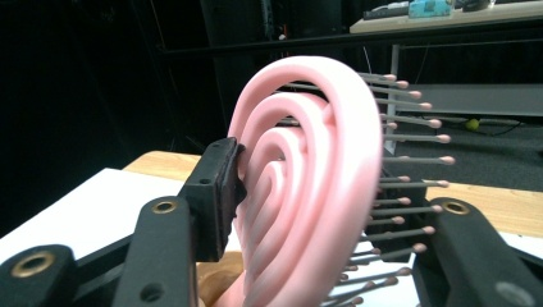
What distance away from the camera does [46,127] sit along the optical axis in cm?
102.6

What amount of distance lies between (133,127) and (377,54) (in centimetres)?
129.2

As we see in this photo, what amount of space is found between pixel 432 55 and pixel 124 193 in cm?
149.5

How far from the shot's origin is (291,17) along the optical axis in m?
1.701

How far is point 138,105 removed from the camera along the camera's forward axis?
1.367 m

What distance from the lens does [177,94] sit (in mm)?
1443

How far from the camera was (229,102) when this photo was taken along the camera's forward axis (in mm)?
1463

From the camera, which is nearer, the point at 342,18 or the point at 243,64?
the point at 342,18

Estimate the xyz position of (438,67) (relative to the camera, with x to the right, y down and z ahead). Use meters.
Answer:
(0.840, -0.432, 1.385)

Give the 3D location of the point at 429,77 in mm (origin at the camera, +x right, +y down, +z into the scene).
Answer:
(816, -391, 1423)

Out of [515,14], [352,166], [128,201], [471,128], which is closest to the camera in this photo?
[352,166]

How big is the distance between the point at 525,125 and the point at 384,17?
1.239 m

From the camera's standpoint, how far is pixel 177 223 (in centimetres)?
6.6

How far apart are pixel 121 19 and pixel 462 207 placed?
1.480m

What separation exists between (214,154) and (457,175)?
1.618 m

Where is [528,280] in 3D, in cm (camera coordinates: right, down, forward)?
(4.6, 2.3, 5.0)

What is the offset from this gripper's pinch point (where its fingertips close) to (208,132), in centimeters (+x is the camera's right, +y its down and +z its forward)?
(-35.6, -12.2, 142.7)

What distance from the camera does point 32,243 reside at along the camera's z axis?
356 mm

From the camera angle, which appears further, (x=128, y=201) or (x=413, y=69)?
(x=413, y=69)

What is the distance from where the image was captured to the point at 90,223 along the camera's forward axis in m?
0.374

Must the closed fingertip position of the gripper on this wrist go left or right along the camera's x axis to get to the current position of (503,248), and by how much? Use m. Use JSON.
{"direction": "right", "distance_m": 0.040}

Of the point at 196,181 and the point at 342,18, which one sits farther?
the point at 342,18

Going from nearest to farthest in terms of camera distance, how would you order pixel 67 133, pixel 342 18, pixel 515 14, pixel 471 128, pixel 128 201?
pixel 128 201 < pixel 515 14 < pixel 67 133 < pixel 342 18 < pixel 471 128

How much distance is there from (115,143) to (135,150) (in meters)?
0.109

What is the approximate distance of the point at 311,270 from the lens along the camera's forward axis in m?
0.059

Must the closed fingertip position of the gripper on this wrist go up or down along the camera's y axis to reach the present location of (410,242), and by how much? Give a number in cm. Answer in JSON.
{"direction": "down", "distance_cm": 1.7}

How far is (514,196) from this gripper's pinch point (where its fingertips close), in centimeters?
35.4
